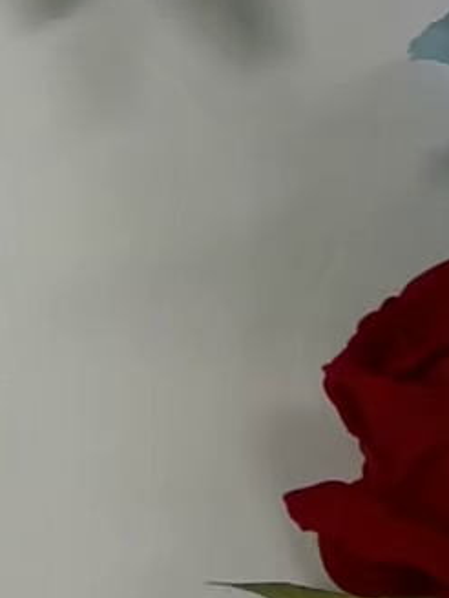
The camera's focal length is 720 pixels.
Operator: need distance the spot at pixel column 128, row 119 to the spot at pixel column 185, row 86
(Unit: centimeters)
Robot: 1.8 centimetres.
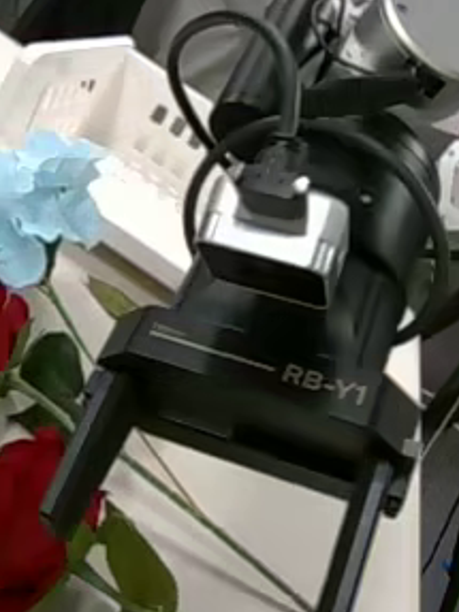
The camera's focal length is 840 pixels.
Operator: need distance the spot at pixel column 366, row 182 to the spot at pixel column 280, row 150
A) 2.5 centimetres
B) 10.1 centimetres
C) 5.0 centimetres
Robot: B) 10.1 centimetres
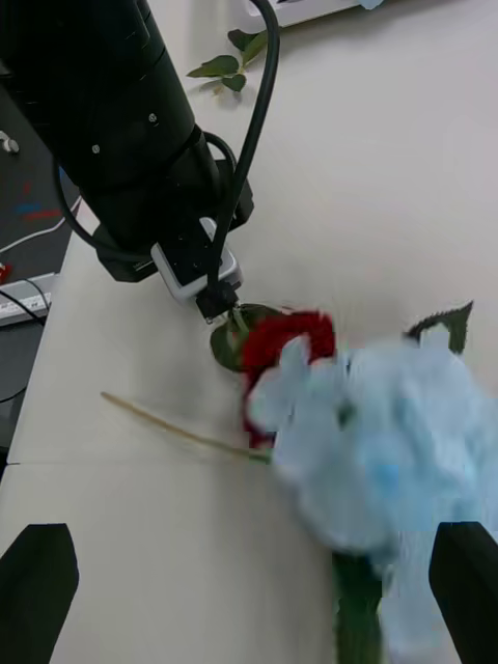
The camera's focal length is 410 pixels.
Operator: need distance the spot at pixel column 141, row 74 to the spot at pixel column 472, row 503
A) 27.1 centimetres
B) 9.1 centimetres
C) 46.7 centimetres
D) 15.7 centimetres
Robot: A) 27.1 centimetres
